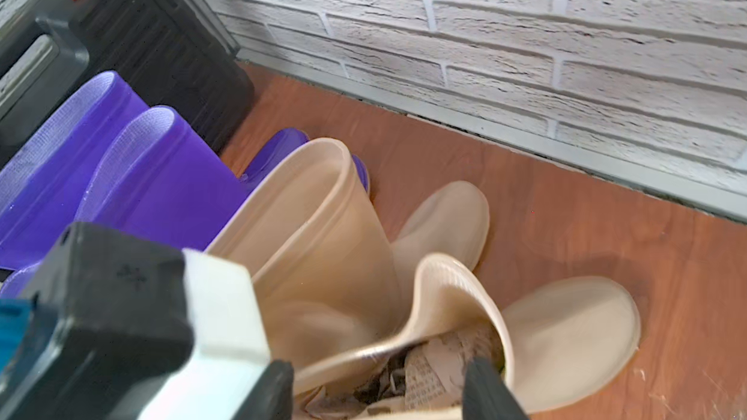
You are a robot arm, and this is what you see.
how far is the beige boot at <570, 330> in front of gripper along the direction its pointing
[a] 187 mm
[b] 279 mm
[a] 187 mm
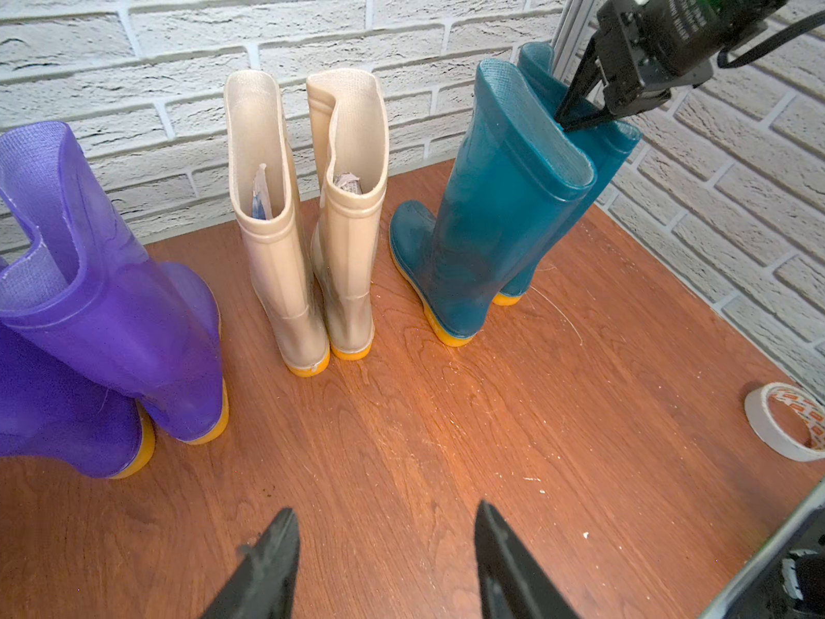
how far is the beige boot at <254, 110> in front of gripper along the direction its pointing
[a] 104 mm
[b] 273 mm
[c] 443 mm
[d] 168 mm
[b] 273 mm
